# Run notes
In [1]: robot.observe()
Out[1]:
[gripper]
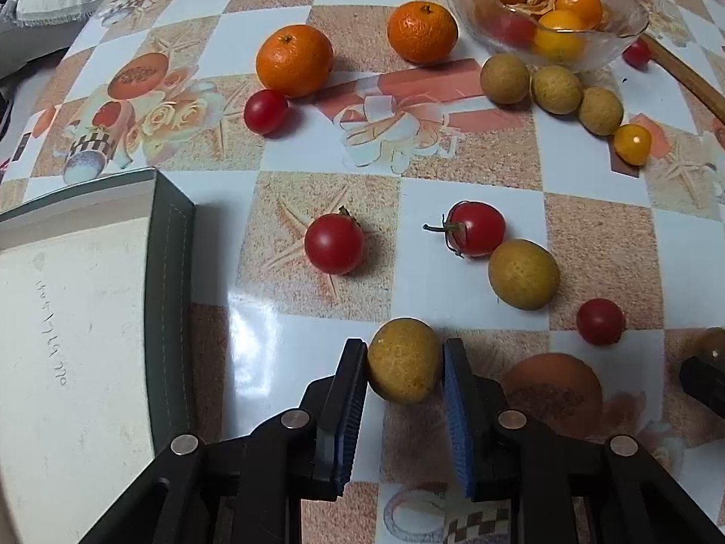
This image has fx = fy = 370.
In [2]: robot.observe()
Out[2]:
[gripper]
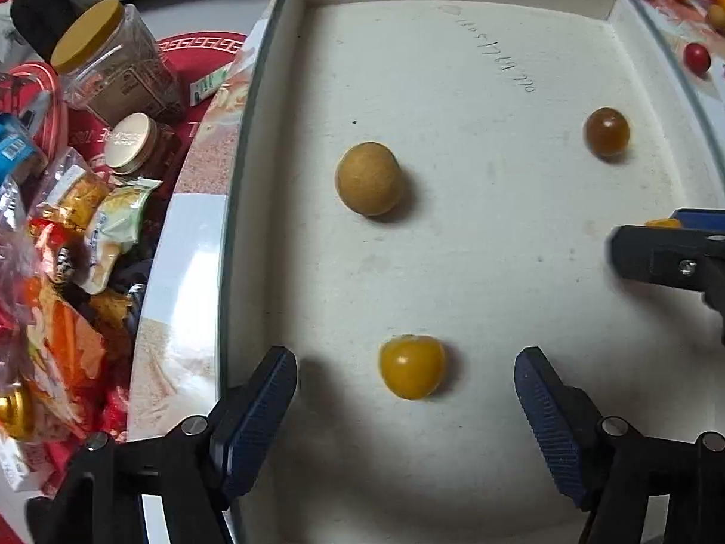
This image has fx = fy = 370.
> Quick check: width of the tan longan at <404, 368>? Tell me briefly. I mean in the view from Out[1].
2.3 cm, roughly.
